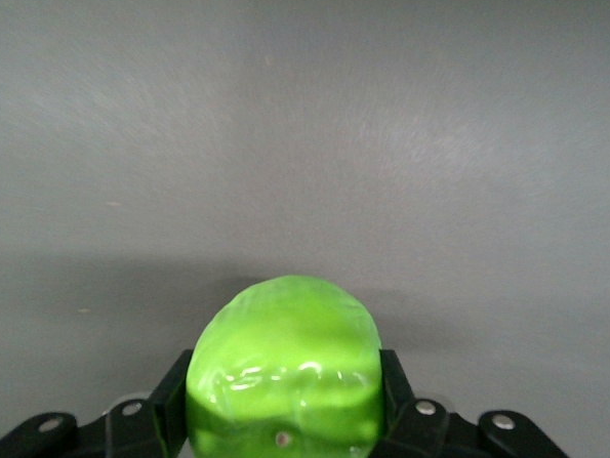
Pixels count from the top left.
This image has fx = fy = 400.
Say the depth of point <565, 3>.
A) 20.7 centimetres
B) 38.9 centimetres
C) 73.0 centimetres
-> A) 20.7 centimetres
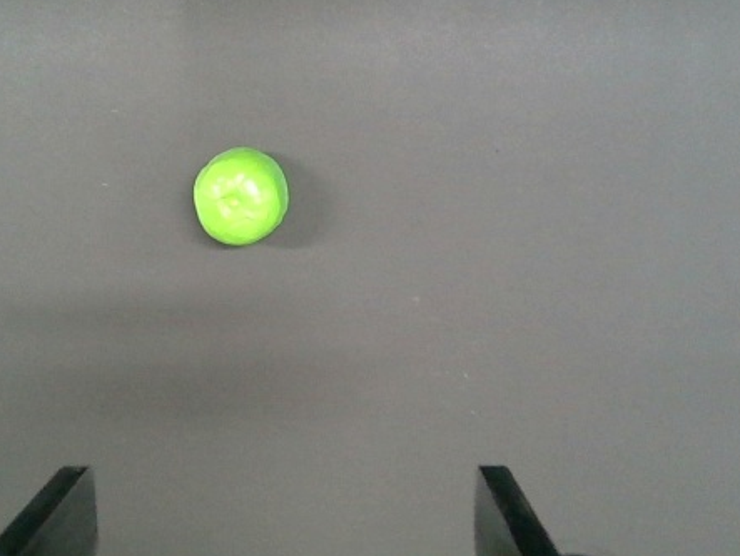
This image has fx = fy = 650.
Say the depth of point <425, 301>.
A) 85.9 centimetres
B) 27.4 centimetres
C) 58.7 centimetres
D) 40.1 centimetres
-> C) 58.7 centimetres
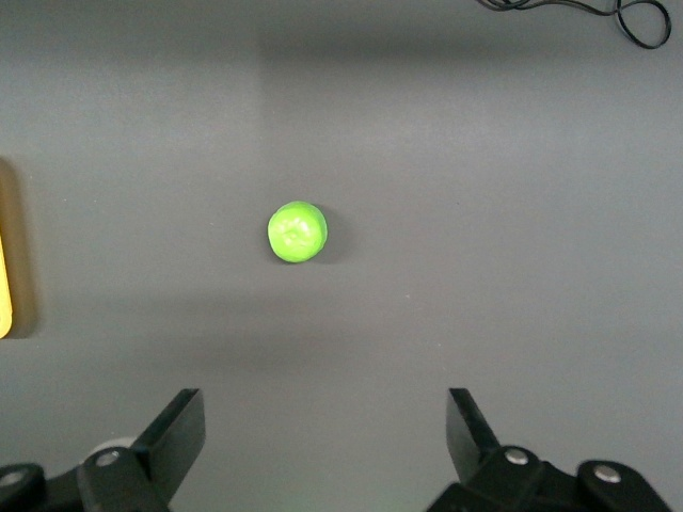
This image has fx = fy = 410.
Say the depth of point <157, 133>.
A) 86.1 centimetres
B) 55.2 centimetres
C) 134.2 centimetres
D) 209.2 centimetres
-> B) 55.2 centimetres
